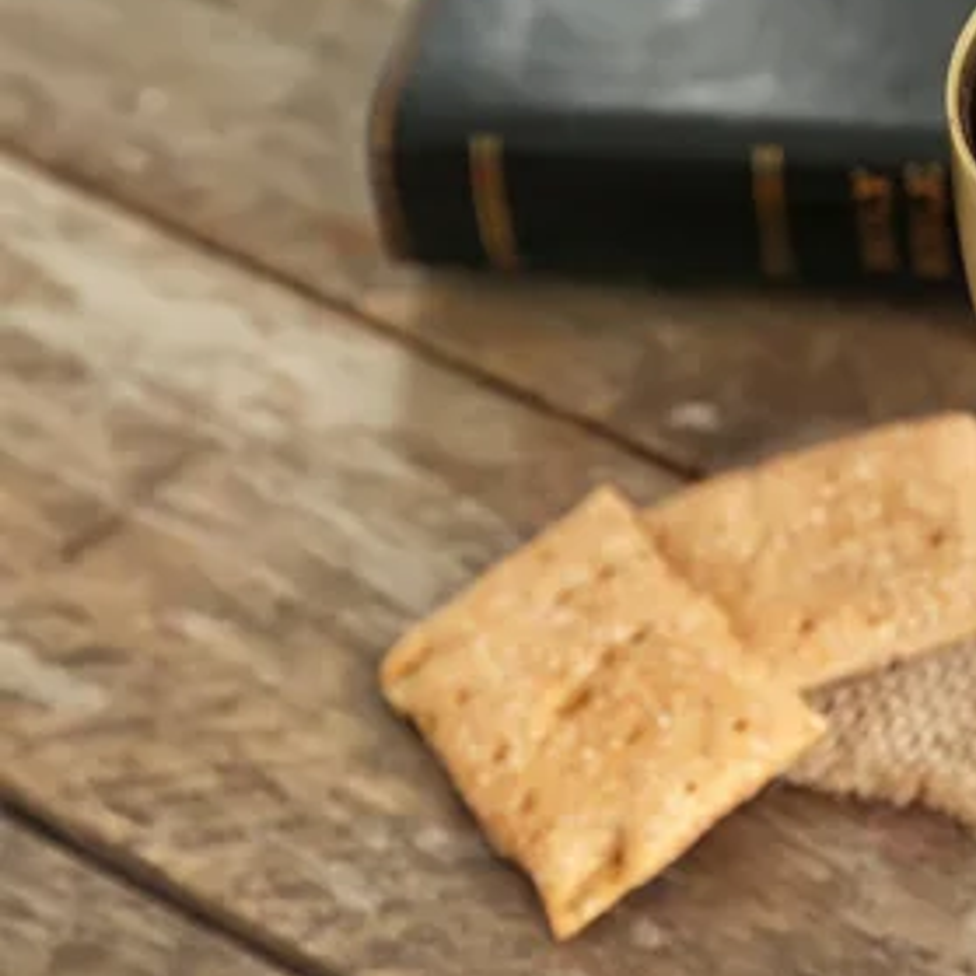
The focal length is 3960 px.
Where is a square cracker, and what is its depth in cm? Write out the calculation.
Location: (589, 708)
Edges: (481, 578), (697, 834)
Span in pixels = √((697 - 481)² + (834 - 578)²) = 335 px
Actual span ≈ 5.0 cm
Depth = focal length · actual span / span in pixels = 3960 · 5.0 / 335 = 59.1 cm
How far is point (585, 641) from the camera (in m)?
0.60
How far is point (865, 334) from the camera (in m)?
0.67
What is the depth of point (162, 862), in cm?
58.9
